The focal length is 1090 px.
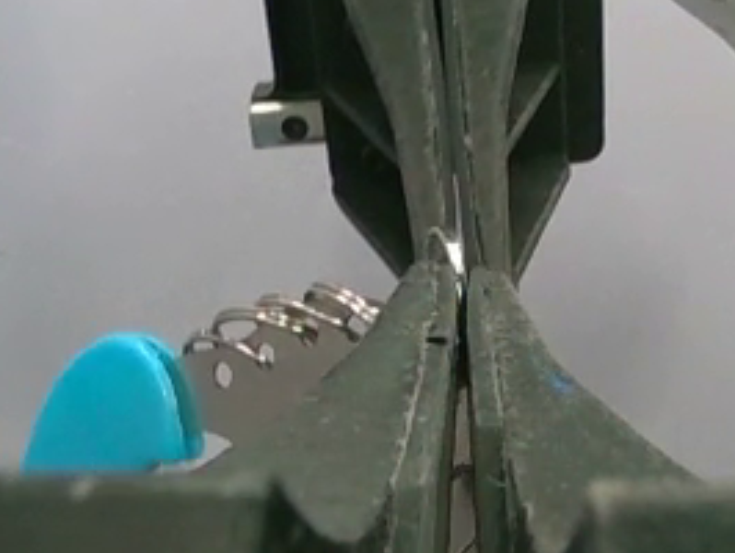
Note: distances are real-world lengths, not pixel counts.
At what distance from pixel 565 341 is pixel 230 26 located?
12.52 inches

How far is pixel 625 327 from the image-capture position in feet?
2.491

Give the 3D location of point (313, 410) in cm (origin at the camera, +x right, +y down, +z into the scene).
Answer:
(-0.4, 1.1, 9.4)

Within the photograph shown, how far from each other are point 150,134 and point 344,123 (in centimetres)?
54.9

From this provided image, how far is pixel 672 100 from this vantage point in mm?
705

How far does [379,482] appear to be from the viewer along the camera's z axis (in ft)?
0.251

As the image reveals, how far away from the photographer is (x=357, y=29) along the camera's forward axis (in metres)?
0.187

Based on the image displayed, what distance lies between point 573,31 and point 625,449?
0.156m

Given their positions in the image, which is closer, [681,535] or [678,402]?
[681,535]

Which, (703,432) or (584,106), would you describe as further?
(703,432)

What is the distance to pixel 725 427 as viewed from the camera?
0.772m

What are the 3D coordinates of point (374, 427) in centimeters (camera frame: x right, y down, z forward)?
(0.1, 1.2, 8.9)

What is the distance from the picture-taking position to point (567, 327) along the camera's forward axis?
76.5cm

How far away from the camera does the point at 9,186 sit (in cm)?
78.3

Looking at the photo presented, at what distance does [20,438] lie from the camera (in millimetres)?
844

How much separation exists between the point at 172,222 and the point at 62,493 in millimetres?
750

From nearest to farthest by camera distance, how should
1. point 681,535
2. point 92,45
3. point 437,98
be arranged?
point 681,535 → point 437,98 → point 92,45
